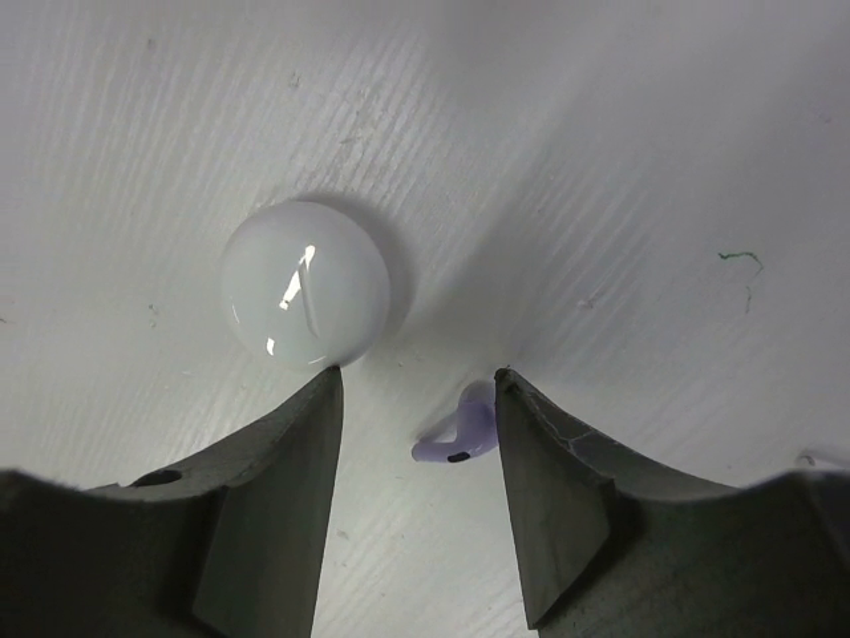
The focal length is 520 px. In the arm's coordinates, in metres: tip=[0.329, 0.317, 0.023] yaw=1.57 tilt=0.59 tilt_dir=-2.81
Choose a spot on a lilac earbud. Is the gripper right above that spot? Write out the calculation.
Lilac earbud: at (473, 419)
Going straight down, the gripper lands at: (426, 363)
Error right in the image ≈ 0.016 m
Error up in the image ≈ -0.016 m
Image right, in the arm's axes = (cos(yaw), sin(yaw)) = (cos(1.57), sin(1.57)) = (0.001, 1.000)
Image up, in the arm's axes = (-sin(yaw), cos(yaw)) = (-1.000, 0.001)
Move = error right × image right + error up × image up = 0.016 × (0.001, 1.000) + (-0.016) × (-1.000, 0.001) = (0.016, 0.016) m
Goal = tip + move = (0.329, 0.317) + (0.016, 0.016) = (0.345, 0.333) m
Length of the move = √(0.016² + 0.016²) = 0.023 m
Lined up (within 0.02 m)? 0.023 ≥ 0.02, so no
